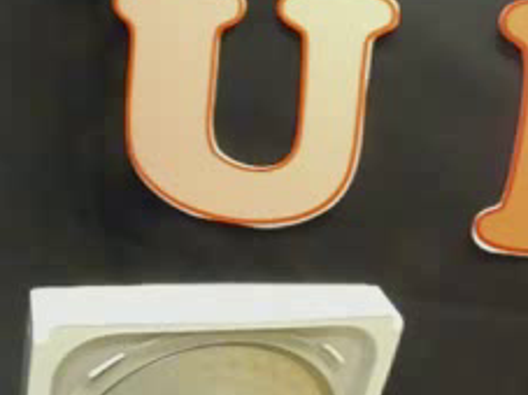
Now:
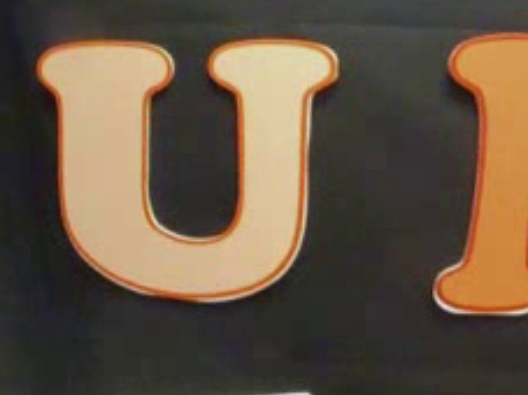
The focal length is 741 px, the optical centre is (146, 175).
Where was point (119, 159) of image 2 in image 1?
[187, 87]
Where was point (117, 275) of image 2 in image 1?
[175, 198]
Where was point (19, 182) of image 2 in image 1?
[85, 108]
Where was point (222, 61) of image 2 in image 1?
[291, 3]
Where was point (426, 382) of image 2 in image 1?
[459, 317]
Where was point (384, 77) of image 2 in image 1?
[440, 29]
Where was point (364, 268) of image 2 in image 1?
[407, 205]
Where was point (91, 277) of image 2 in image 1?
[149, 200]
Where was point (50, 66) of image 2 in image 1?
out of view
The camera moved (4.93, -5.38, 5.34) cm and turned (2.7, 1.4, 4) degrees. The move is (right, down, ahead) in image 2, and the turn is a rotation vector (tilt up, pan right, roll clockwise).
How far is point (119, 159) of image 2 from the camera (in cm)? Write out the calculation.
Match in image 1: (187, 87)
Lens distortion: too large to triangulate
Estimated depth ≈ 81.9 cm
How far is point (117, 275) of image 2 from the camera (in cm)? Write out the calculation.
Match in image 1: (175, 198)
Lens distortion: too large to triangulate
Estimated depth ≈ 82.9 cm
